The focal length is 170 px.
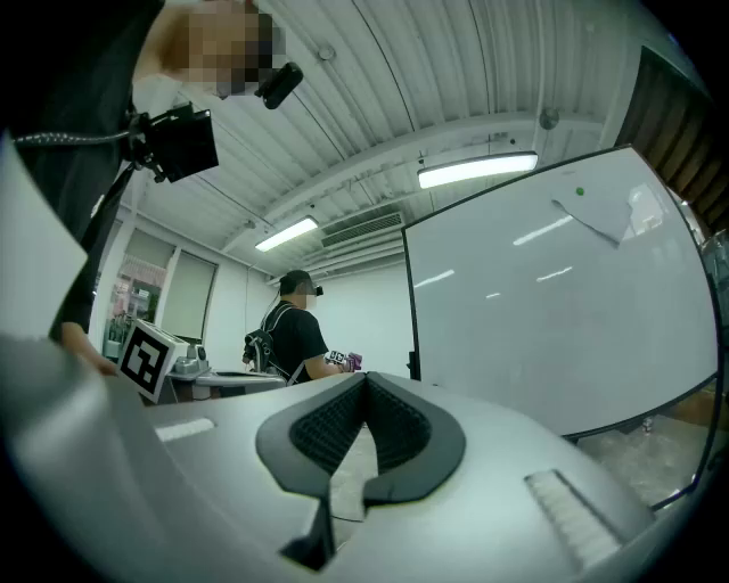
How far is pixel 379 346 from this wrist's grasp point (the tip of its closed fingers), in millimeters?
2744

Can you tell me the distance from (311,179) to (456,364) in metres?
2.038

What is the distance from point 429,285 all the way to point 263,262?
11.676ft

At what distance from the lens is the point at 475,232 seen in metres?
0.563

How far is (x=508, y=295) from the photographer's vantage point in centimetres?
45.6

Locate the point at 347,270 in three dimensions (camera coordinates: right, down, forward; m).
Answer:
(-0.366, -0.366, 3.218)

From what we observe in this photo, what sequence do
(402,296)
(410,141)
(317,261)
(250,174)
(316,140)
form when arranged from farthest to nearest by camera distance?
(317,261) → (402,296) → (250,174) → (316,140) → (410,141)

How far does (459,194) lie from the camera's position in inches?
69.43

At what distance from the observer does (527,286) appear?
0.418 metres

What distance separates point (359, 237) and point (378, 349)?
1757 mm

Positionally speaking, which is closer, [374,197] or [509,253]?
[509,253]

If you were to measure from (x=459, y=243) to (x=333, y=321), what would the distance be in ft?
9.437

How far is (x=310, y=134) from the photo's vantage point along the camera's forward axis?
3.930 ft

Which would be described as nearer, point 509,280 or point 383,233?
point 509,280

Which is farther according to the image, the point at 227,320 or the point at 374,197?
the point at 227,320

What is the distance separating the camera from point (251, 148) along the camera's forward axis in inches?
47.49

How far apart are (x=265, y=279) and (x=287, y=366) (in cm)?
349.5

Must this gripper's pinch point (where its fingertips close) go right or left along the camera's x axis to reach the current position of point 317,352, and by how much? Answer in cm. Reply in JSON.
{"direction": "left", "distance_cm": 24.4}

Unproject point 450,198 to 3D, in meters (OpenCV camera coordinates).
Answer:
(1.014, -1.114, 1.842)

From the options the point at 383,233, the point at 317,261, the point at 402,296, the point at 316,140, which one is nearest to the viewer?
the point at 316,140

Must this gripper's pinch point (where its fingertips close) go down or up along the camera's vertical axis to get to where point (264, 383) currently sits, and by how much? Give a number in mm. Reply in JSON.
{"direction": "down", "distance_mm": 54}

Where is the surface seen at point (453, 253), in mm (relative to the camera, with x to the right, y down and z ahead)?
(329, -139, 609)

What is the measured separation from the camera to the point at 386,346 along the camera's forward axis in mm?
2649

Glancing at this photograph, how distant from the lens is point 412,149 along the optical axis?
3.891 ft

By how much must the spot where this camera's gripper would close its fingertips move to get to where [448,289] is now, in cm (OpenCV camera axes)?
(30.4, -5.3, 49.3)

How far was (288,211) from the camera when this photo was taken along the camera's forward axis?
207.0 centimetres

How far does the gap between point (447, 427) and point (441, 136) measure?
1706 millimetres
